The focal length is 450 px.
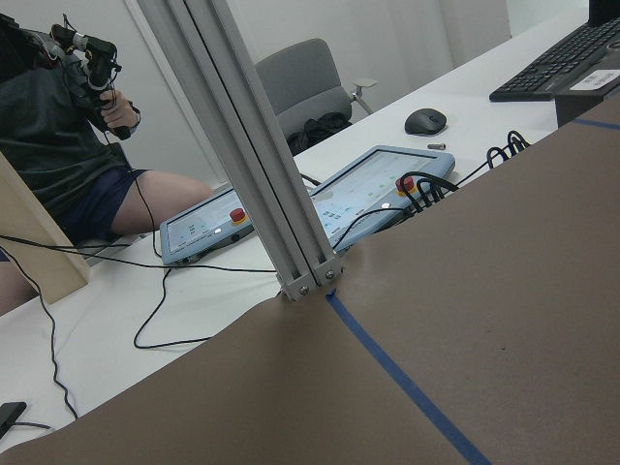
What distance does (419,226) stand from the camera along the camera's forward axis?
50.4cm

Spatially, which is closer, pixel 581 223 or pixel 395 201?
pixel 581 223

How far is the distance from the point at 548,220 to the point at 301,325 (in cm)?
25.9

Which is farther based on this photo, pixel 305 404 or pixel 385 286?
pixel 385 286

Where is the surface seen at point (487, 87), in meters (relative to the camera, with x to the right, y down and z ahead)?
(0.411, -0.339, 1.038)

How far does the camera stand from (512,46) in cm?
121.9

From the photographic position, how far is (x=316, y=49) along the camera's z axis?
6.410ft

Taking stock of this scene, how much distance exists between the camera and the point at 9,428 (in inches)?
25.14

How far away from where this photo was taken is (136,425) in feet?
1.349

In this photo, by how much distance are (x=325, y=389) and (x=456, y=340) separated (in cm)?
11.2

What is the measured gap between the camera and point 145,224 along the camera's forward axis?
3.608 feet

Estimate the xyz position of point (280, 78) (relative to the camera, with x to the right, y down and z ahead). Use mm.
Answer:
(-126, -662, 1914)

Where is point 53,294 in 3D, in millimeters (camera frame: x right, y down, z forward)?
(-540, 128, 946)

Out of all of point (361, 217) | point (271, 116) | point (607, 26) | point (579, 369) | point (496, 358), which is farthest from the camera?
point (607, 26)

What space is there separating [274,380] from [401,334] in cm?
11.7

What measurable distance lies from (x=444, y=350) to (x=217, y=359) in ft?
0.720

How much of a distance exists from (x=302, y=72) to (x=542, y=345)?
5.949ft

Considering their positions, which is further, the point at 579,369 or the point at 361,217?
the point at 361,217

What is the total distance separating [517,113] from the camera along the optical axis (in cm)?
86.4

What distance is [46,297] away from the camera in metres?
0.943

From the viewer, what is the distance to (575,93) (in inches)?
27.69

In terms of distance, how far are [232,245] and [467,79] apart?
737mm

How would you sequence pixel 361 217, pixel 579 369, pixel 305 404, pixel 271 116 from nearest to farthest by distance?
pixel 579 369
pixel 305 404
pixel 271 116
pixel 361 217
